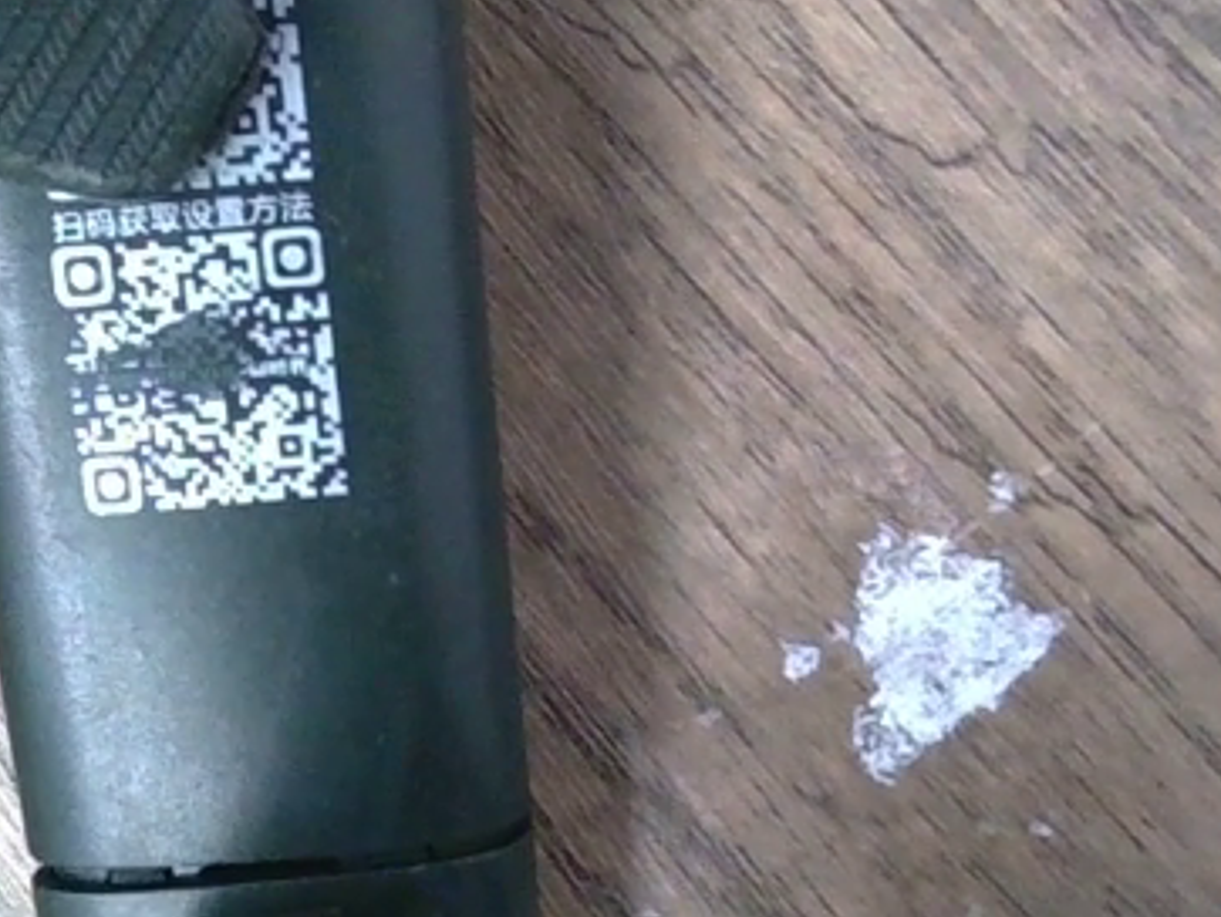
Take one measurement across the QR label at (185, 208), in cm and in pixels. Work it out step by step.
True size: about 1.8 cm
Edge pixels: (51, 223), (313, 194)
Apparent size = sqrt((313 - 51)^2 + (223 - 194)^2) = 264 px
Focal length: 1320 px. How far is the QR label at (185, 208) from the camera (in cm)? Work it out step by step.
Depth = focal length * true size / apparent size = 1320 * 1.8 / 264 = 9.0 cm
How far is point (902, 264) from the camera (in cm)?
11.1
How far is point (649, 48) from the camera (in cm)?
11.5
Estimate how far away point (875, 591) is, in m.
0.112
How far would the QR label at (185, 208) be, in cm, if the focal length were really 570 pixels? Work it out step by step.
Depth = focal length * true size / apparent size = 570 * 1.8 / 264 = 3.9 cm
